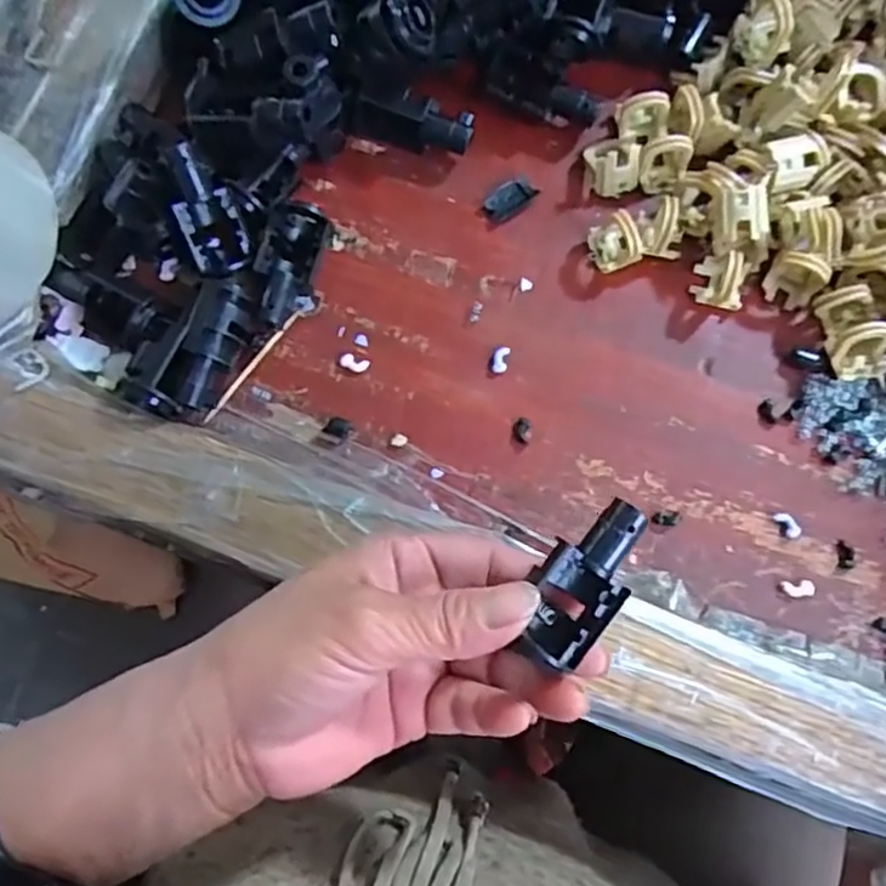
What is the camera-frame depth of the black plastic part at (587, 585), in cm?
22.3
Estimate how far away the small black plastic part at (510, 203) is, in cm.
33.5
